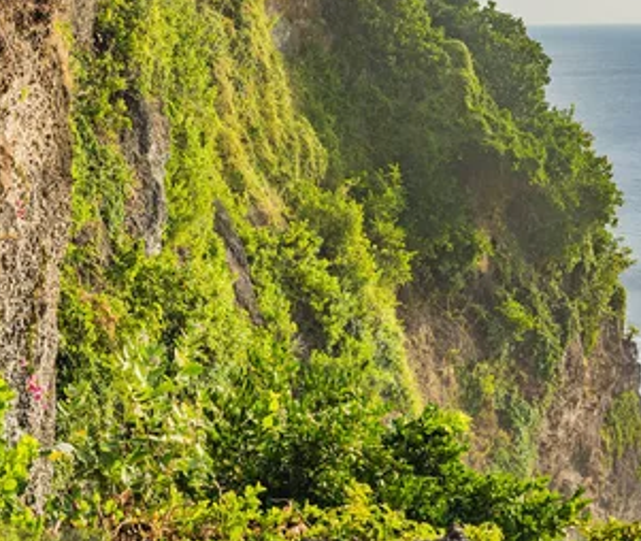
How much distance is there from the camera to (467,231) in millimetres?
28140

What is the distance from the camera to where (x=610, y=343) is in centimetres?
3392

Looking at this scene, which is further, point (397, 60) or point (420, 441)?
point (397, 60)

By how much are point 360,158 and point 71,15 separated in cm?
1631

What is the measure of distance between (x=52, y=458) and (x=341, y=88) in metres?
21.0

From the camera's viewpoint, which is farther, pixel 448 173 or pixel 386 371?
pixel 448 173

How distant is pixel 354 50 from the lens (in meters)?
28.7

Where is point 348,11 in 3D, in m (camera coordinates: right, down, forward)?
(0.78, -7.41, 28.75)

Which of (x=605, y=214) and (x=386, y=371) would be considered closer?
(x=386, y=371)

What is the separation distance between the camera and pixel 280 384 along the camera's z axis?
1400 cm

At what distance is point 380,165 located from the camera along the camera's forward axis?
92.4ft

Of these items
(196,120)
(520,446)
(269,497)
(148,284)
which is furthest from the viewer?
(520,446)

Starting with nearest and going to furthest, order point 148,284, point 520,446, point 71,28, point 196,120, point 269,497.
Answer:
point 269,497
point 71,28
point 148,284
point 196,120
point 520,446

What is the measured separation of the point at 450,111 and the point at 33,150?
2171 centimetres

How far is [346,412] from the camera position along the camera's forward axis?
11.0m

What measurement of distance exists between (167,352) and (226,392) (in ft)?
3.58

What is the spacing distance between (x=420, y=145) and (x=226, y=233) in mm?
9782

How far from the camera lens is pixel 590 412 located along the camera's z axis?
107ft

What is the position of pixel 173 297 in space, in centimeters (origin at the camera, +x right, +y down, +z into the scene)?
(-201, 35, 1451)

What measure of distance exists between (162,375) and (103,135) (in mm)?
3738

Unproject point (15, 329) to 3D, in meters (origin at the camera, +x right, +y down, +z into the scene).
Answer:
(-2.16, 0.40, 7.61)

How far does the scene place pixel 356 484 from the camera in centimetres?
980

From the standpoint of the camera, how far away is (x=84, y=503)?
27.5ft
